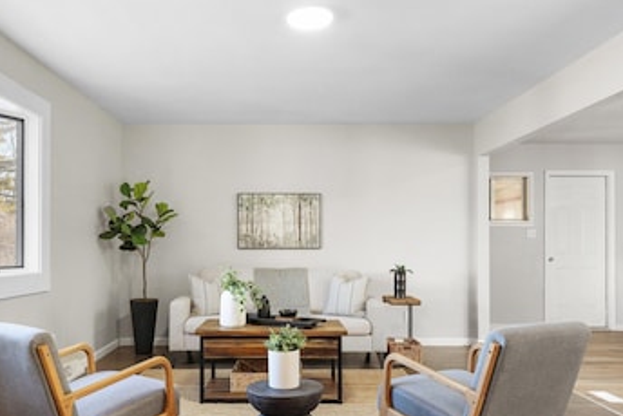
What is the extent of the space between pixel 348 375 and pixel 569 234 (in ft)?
12.5

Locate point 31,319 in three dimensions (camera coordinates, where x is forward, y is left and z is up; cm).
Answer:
(342, 204, -81)

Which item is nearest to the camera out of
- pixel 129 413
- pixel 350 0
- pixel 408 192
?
pixel 129 413

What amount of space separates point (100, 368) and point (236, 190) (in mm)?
2359

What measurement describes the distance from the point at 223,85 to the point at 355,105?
4.49 ft

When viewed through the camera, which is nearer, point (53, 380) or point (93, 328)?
point (53, 380)

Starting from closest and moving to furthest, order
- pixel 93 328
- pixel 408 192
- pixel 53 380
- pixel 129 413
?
1. pixel 53 380
2. pixel 129 413
3. pixel 93 328
4. pixel 408 192

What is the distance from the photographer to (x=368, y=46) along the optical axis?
353cm

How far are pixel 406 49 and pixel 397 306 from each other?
2.63 meters

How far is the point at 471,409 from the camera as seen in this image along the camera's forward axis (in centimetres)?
215

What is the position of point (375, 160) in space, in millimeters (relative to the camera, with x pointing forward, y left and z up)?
(5788, -701, 517)

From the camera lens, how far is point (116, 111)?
5034mm

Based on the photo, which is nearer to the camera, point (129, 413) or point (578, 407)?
point (129, 413)

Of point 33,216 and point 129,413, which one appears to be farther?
point 33,216

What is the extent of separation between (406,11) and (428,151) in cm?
294

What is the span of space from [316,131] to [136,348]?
3.06m

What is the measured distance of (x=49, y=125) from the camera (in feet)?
12.5

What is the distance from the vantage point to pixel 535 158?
660cm

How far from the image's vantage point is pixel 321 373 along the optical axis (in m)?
4.29

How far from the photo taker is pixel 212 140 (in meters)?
5.65

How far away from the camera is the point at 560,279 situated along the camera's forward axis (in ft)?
21.2

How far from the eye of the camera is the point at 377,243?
5.69 metres

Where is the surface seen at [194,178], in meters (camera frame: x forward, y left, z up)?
(5.60, 1.34, 0.32)
